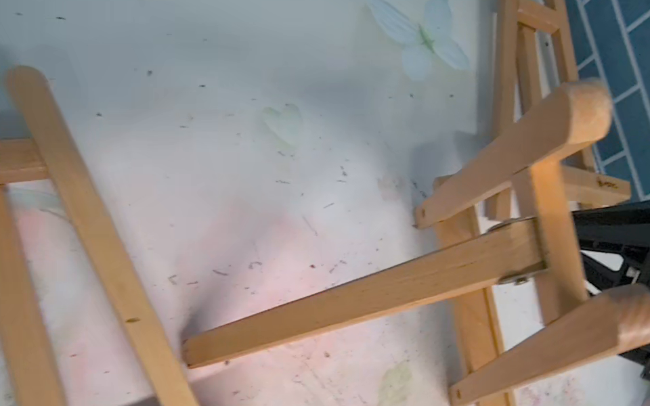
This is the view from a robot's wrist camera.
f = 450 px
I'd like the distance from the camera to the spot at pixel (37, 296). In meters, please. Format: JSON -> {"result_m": 0.292}
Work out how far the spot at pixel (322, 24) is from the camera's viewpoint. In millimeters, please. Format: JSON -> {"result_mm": 440}
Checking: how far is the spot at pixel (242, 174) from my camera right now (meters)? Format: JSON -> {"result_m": 0.367}
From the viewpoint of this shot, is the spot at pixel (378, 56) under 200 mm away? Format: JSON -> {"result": false}
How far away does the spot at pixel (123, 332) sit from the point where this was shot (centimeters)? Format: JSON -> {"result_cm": 28.4}
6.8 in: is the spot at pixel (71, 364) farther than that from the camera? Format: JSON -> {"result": true}
